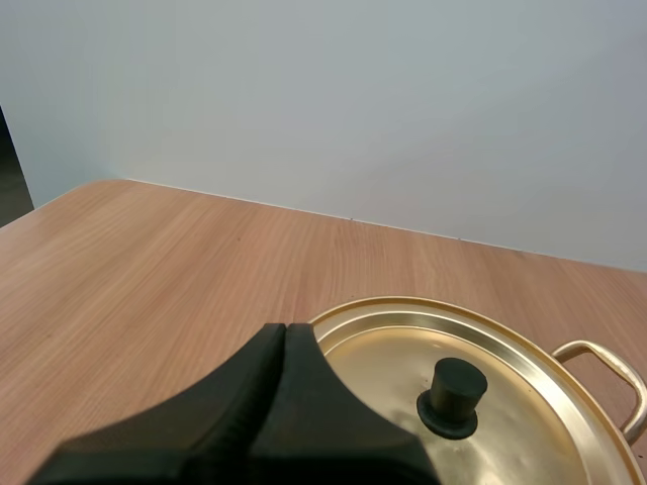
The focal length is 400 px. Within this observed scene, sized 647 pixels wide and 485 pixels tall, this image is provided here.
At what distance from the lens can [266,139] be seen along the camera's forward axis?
0.462 meters

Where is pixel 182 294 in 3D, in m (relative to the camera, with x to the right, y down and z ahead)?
(-0.127, 0.045, 0.337)

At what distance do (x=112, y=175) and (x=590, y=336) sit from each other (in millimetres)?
577

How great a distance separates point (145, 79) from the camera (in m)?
0.442

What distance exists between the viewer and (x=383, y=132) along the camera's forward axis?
440 millimetres

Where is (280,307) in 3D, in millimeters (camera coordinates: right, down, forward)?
(-43, 57, 340)

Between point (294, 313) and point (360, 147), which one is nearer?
point (294, 313)

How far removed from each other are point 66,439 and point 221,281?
0.167 m

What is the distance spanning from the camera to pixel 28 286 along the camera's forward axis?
0.317 m

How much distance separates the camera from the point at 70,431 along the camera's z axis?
0.731ft

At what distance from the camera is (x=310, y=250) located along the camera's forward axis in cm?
42.6

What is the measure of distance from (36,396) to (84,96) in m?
0.366

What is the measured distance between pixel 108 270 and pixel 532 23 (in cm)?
45.5

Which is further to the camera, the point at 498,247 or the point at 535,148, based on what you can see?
the point at 498,247

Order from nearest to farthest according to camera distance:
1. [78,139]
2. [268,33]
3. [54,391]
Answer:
[54,391] → [268,33] → [78,139]

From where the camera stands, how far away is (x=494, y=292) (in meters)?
0.406

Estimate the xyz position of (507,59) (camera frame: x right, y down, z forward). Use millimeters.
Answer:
(176, -182, 388)

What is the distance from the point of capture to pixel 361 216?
1.634ft

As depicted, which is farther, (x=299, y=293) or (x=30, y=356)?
(x=299, y=293)

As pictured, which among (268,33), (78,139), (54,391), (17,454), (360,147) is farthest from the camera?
(78,139)

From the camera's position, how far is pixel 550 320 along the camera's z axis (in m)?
0.376

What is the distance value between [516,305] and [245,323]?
0.264 meters

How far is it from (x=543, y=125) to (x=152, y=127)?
44.6 centimetres
